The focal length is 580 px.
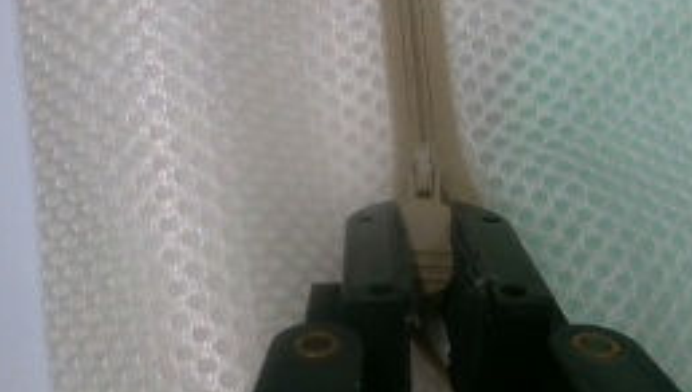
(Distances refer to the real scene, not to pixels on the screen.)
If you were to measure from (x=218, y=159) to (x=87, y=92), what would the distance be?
0.101 feet

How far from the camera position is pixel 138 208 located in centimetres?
12.2

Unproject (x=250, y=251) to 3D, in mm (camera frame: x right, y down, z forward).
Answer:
(-20, 12, 123)

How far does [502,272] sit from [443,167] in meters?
0.031

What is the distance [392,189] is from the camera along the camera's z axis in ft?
0.359

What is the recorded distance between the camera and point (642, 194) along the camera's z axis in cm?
12.5

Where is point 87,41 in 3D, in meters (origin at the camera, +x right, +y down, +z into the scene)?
(-0.054, -0.032, 0.126)

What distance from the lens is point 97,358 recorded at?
0.390 ft

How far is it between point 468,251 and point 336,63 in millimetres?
56

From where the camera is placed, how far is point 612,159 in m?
0.126

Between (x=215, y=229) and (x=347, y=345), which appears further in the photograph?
(x=215, y=229)

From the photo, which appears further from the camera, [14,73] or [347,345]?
[14,73]

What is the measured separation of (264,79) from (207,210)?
31 mm

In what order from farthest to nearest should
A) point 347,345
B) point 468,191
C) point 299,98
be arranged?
point 299,98, point 468,191, point 347,345

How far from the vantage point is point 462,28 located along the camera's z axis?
0.115 metres

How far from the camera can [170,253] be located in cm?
12.1

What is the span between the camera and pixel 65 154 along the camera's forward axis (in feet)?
0.406

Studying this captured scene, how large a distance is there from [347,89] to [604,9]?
0.062m

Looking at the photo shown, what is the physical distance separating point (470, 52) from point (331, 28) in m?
0.031

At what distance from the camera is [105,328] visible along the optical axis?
120mm

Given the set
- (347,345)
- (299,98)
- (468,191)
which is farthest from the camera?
(299,98)

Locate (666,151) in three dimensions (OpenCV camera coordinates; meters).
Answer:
(0.070, -0.010, 0.126)

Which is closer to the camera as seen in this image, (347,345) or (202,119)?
(347,345)
